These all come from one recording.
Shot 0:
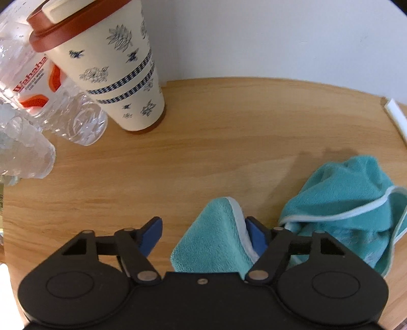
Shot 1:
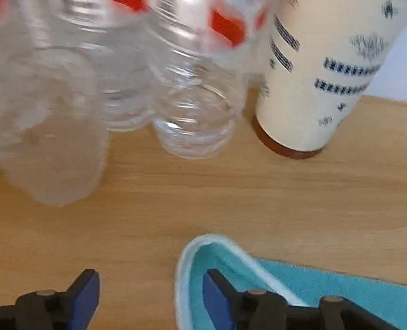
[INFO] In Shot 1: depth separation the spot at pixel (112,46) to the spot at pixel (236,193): 3.7 centimetres
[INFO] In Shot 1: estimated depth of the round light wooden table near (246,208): 25.2 centimetres
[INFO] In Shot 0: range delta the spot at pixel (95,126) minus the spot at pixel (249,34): 4.4 centimetres
